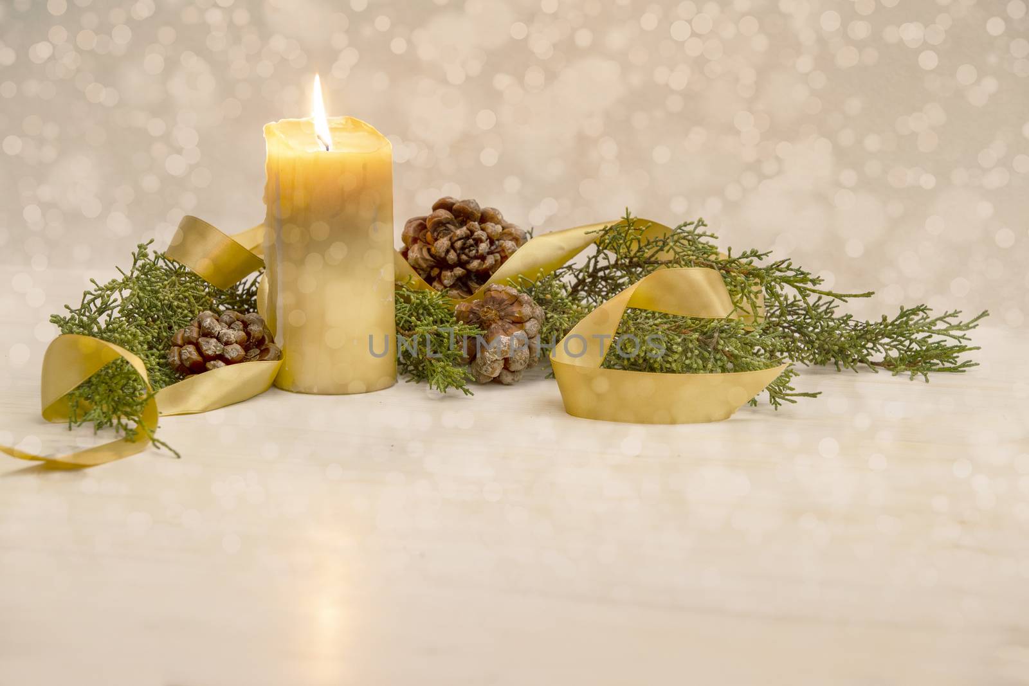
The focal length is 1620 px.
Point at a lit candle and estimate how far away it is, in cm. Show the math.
Location: (329, 252)
Opposite edges: (317, 79), (339, 391)
Apparent size = √((339 - 317)² + (391 - 79)²) = 313 px
Real size ≈ 15.8 cm
Distance from the camera = focal length × real size / apparent size = 1620 × 15.8 / 313 = 81.8 cm
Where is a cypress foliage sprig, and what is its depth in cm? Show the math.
Location: (759, 293)
Opposite edges: (519, 285), (977, 346)
Apparent size = √((977 - 519)² + (346 - 285)²) = 462 px
Real size ≈ 25.6 cm
Distance from the camera = focal length × real size / apparent size = 1620 × 25.6 / 462 = 89.8 cm
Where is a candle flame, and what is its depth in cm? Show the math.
Location: (320, 116)
Opposite edges: (315, 74), (327, 149)
Apparent size = √((327 - 315)² + (149 - 74)²) = 76 px
Real size ≈ 3.8 cm
Distance from the camera = focal length × real size / apparent size = 1620 × 3.8 / 76 = 81.0 cm
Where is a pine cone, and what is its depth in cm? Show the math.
Location: (459, 245)
Opposite edges: (400, 253), (525, 236)
Apparent size = √((525 - 400)² + (253 - 236)²) = 126 px
Real size ≈ 7.1 cm
Distance from the camera = focal length × real size / apparent size = 1620 × 7.1 / 126 = 91.3 cm
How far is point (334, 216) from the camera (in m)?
0.814
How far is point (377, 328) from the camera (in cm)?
83.9
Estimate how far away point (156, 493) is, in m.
0.696
